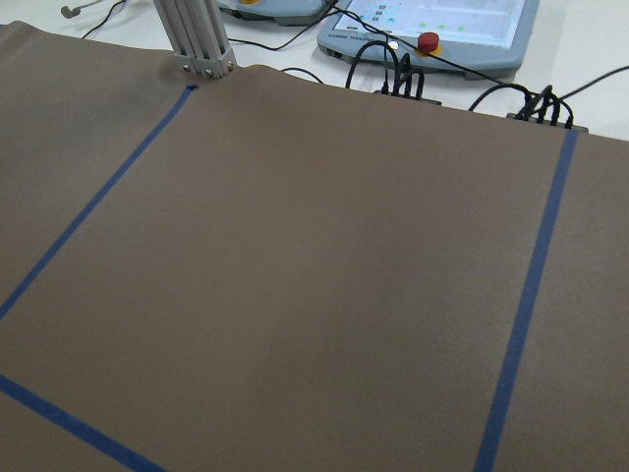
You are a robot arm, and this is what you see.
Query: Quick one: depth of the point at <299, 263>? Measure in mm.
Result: Roughly 379 millimetres.
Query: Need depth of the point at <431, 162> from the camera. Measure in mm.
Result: 422 millimetres, roughly.
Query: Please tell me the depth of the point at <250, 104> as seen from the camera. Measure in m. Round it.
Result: I'd estimate 0.50 metres.
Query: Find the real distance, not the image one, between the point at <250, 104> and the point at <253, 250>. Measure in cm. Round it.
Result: They're about 19 centimetres apart.
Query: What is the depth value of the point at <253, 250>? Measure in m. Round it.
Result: Close to 0.39 metres.
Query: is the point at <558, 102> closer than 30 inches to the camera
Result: Yes.
